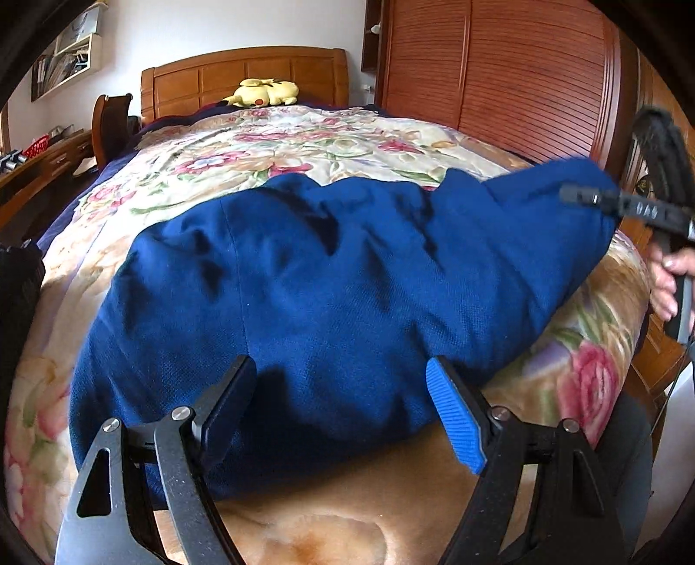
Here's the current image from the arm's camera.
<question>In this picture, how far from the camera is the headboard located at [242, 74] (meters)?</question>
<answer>~1.200 meters</answer>
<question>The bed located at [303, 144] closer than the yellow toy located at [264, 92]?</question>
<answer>Yes</answer>
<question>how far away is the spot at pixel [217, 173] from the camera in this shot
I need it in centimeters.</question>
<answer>~47.5 centimeters</answer>
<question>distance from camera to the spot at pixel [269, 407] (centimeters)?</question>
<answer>~10.7 centimeters</answer>
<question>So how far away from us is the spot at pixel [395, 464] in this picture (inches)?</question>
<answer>~4.4 inches</answer>
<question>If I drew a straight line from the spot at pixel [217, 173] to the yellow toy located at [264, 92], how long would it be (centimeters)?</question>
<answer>~117.7 centimeters</answer>
